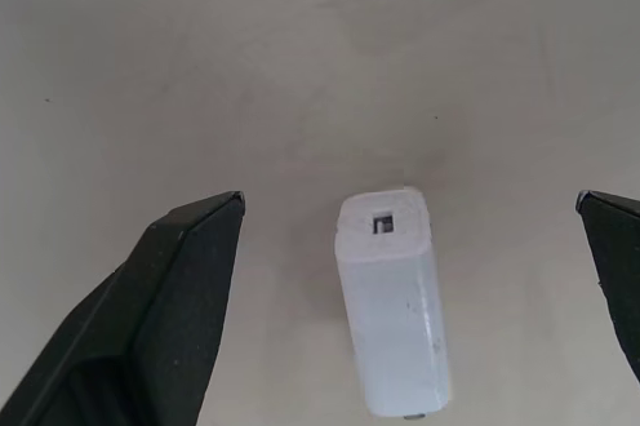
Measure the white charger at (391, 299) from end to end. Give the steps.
Actual span: about 5.4 cm
Endpoints: (376, 194), (408, 417)
Span in pixels = sqrt((408 - 376)^2 + (417 - 194)^2) = 225 px
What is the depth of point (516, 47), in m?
0.129
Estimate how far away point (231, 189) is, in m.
0.142
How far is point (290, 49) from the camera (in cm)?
13.0
